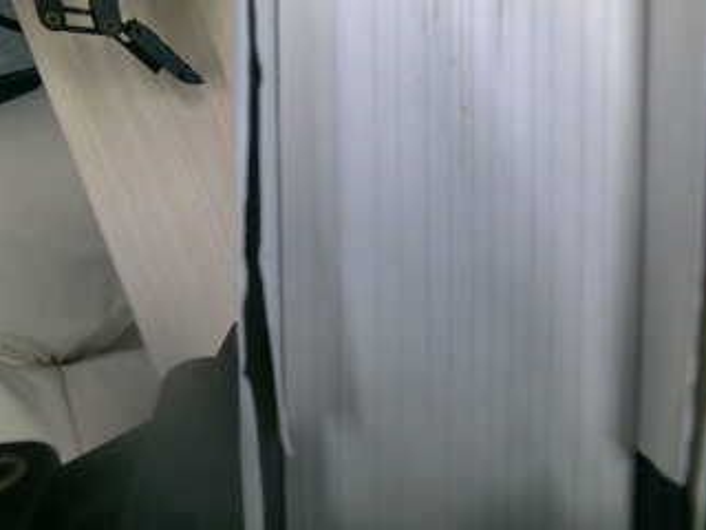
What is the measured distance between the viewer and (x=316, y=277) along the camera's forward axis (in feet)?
0.20

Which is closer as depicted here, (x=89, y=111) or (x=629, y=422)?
(x=629, y=422)

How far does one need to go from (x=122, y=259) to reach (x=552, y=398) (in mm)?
254

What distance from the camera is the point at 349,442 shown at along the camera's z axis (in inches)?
2.51

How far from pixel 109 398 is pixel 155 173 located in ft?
0.65

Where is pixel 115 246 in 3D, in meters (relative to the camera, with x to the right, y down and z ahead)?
(-0.130, -0.010, 0.264)

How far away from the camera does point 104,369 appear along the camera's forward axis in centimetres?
38.1

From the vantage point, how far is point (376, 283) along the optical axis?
6.1 centimetres

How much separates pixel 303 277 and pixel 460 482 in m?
0.03

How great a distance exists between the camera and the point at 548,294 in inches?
2.39

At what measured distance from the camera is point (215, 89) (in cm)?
26.1

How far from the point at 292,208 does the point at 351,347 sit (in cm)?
1.9

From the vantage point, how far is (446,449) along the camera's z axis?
0.06 m

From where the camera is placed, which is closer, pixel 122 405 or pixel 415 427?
pixel 415 427

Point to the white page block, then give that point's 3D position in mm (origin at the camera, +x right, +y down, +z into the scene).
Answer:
(466, 221), at (14, -5, 60)

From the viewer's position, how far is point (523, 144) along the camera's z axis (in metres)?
0.06

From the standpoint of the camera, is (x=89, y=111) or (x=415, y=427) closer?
(x=415, y=427)

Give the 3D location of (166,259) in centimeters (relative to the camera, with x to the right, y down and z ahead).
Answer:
(-10.2, -0.3, 26.4)
